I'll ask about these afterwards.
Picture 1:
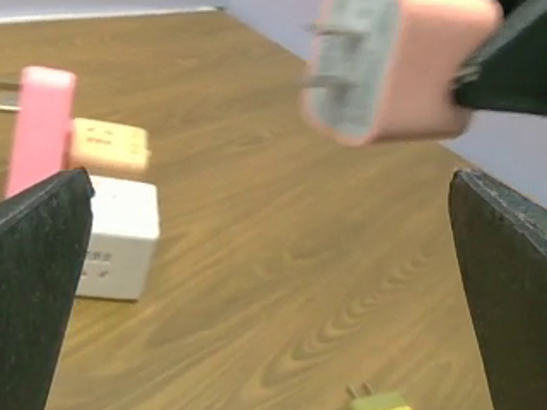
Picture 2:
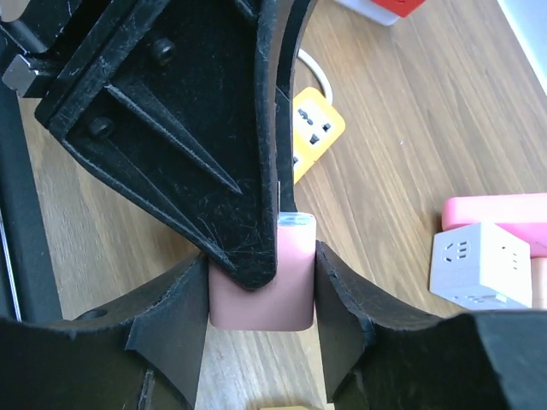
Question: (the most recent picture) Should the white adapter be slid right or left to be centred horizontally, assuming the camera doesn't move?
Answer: Left.

